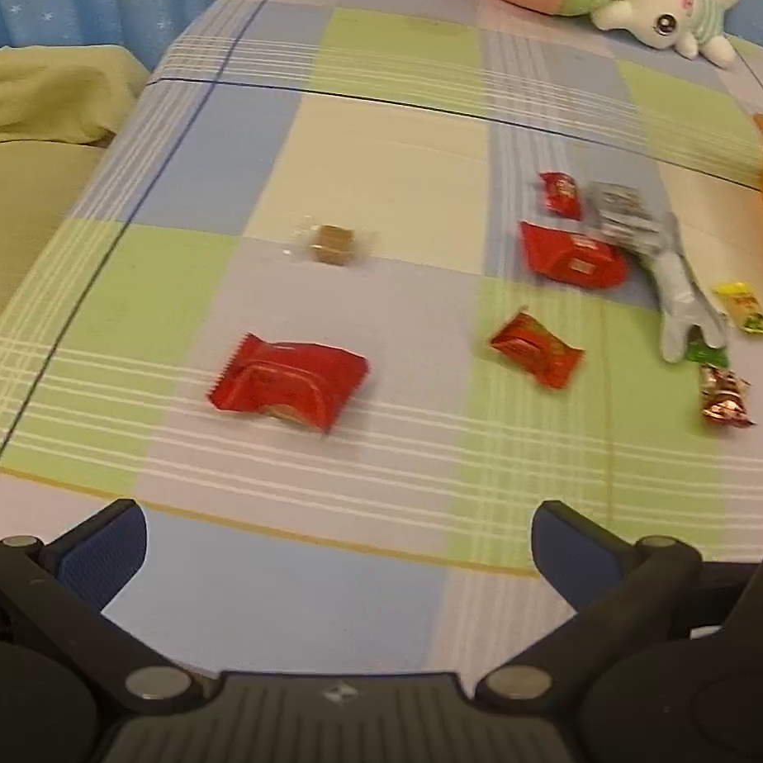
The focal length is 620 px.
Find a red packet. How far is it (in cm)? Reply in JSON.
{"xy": [527, 343], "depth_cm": 31.5}
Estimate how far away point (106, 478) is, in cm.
27.7
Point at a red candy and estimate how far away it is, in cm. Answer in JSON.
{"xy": [302, 383], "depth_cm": 27.7}
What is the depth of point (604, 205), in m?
0.355
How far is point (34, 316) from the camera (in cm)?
33.1
